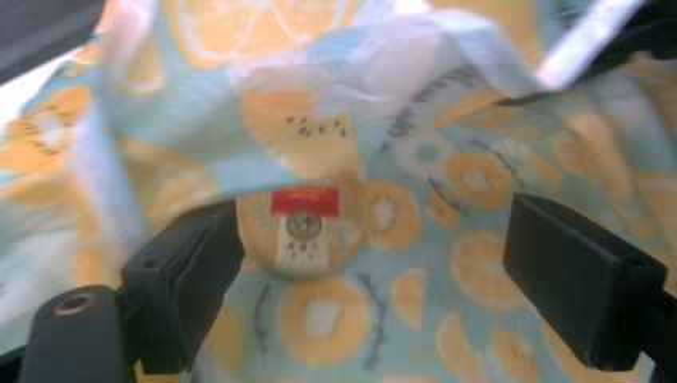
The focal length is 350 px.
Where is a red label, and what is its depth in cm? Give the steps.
Pixel: (313, 198)
Edge pixels: (272, 201), (337, 201)
Apparent size = 337 - 272 = 65 px
True size ≈ 3.9 cm
Distance = focal length * true size / apparent size = 350 * 3.9 / 65 = 21.0 cm
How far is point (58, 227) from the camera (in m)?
0.178
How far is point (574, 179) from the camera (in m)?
0.246
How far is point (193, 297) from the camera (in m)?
0.070
